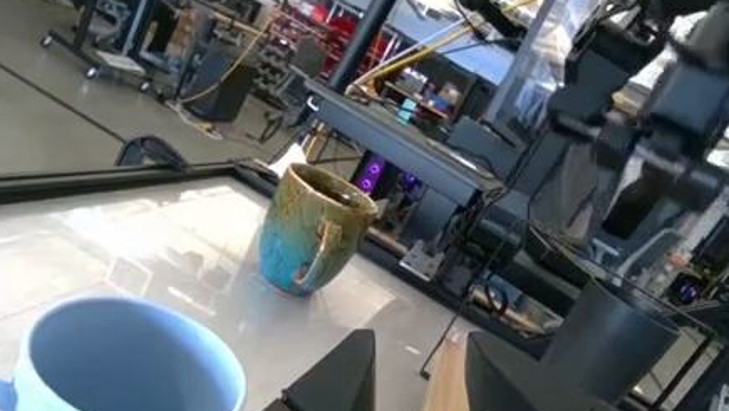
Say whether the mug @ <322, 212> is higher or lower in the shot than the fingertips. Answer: Higher
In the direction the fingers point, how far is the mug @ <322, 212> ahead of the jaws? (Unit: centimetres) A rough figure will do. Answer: 36cm
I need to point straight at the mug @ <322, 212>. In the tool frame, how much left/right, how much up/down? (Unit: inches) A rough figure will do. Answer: Left by 2in and down by 3in
